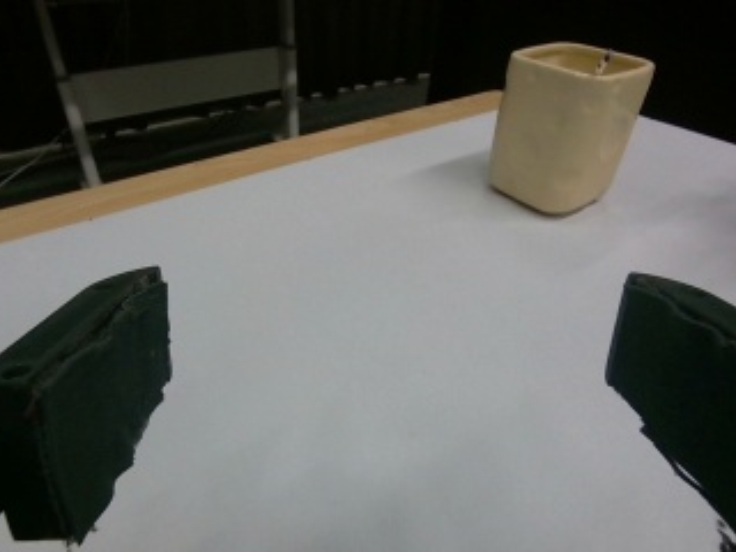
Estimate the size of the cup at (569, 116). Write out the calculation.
True size ≈ 14.1 cm
Endpoints: (547, 214), (586, 46)
Size in pixels = √((586 − 547)² + (214 − 46)²) = 172 px
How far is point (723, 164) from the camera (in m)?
0.49
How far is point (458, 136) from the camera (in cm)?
53.2
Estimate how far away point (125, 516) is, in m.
0.20
